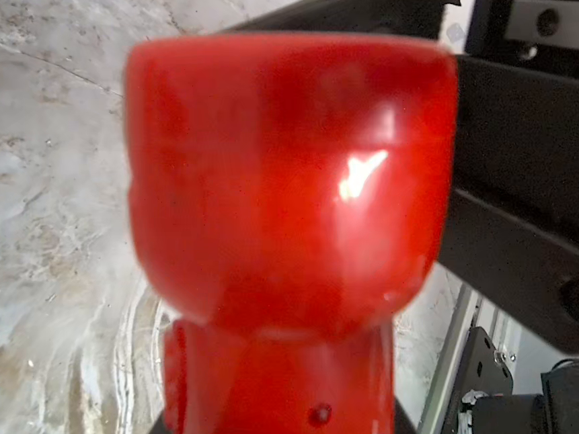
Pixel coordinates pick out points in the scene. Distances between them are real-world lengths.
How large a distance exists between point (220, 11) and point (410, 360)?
0.32 metres

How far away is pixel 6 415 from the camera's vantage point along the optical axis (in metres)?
0.20

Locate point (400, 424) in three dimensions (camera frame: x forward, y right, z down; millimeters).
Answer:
(88, 20, 35)

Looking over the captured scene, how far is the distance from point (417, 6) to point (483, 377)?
1.362 ft

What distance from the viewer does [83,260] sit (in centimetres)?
23.3

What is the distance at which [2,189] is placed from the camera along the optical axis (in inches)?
8.40

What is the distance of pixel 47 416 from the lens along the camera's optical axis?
206 mm

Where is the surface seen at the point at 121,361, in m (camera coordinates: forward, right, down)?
(0.234, -0.085, 0.067)

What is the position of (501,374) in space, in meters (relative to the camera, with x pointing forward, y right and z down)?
(0.467, 0.206, 0.141)

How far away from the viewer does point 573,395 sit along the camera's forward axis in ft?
1.09

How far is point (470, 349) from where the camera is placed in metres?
0.44

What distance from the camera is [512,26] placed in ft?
0.34

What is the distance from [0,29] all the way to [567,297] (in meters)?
0.28

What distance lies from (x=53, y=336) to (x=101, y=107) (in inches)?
4.81

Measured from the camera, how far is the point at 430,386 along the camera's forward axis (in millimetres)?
416

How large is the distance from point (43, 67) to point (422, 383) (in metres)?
0.37

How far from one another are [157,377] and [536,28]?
0.23 m

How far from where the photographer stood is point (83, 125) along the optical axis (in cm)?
25.0
